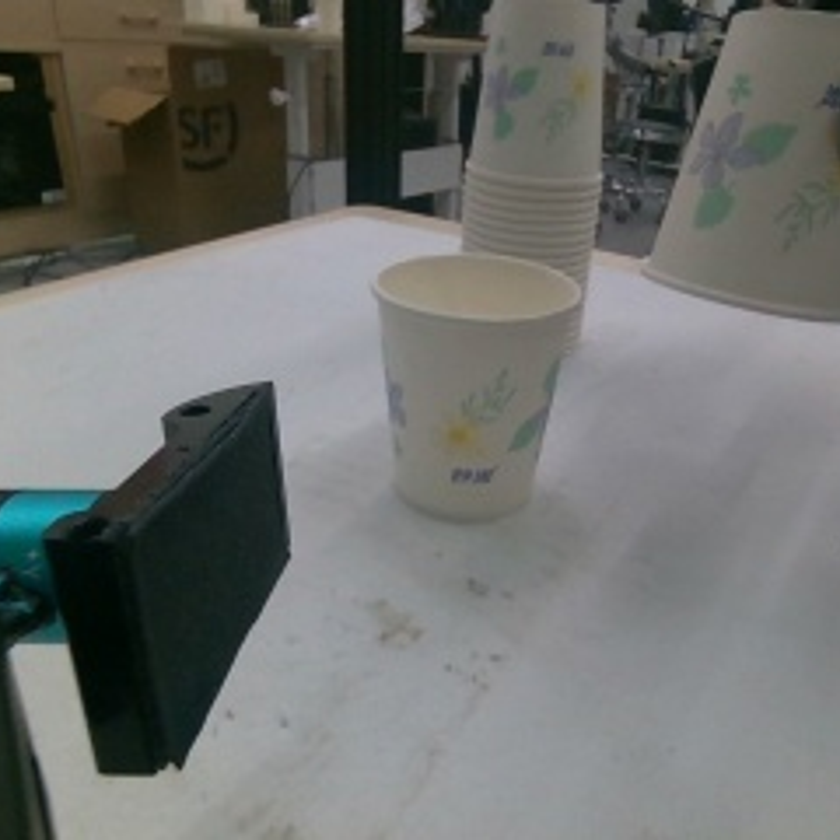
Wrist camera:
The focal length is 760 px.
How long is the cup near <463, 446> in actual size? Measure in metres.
0.10 metres.

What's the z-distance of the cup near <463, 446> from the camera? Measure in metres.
0.26 metres.

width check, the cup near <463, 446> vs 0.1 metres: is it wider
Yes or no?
No.

